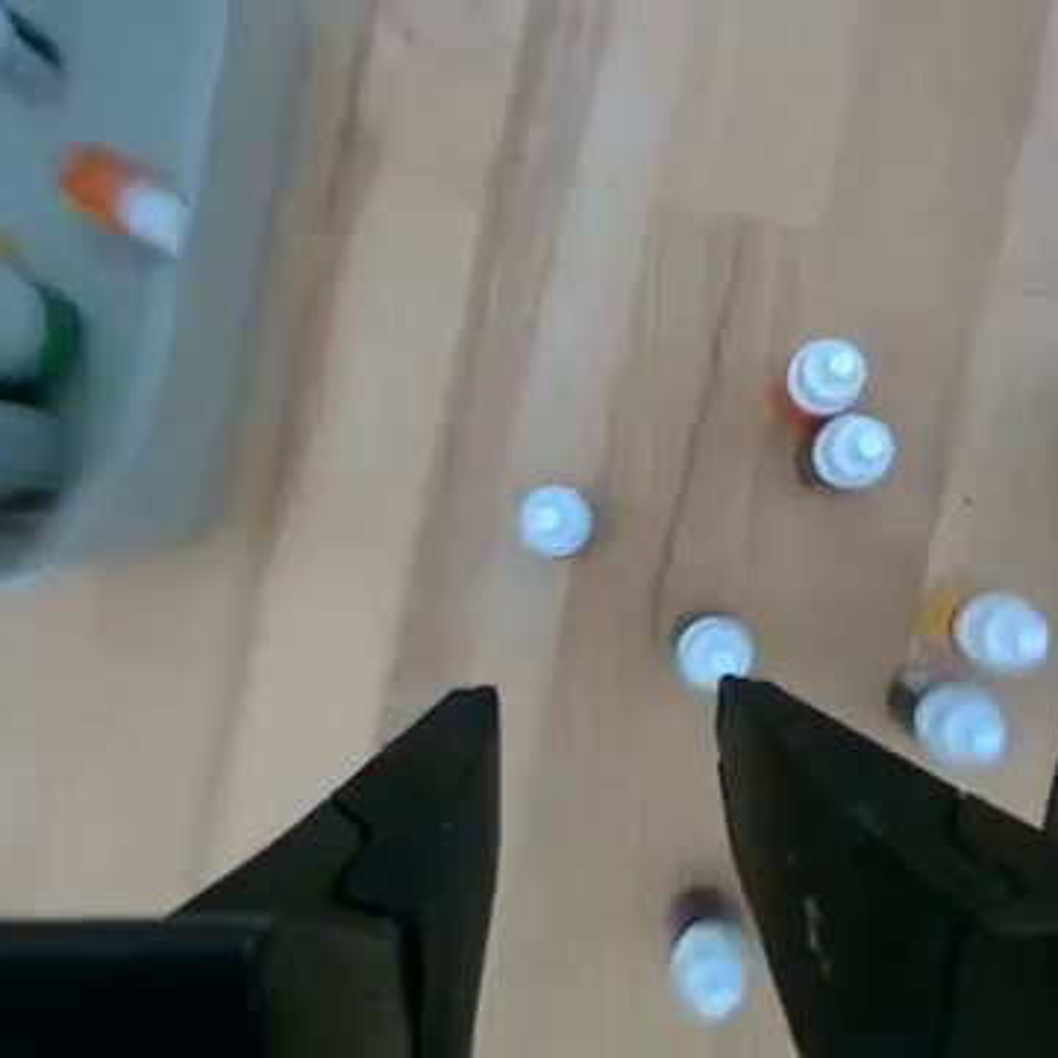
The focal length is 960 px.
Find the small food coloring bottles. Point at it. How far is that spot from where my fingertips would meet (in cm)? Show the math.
Where the fingertips would meet: at (601, 706), depth ≈ 11.0 cm
Small food coloring bottles: at (709, 648), depth ≈ 22.7 cm
Forward = object depth - fingertip depth = 22.7 - 11.0 = 11.7 cm
Right of the fingertips ≈ 3.7 cm
Down from the fingertips ≈ 0.7 cm
Total distance = √(forward² + right² + down²) = √(11.7² + 3.7² + 0.7²) = 12.3 cm
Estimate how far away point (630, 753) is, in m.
0.263
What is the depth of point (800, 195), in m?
0.256
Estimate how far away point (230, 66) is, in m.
0.274
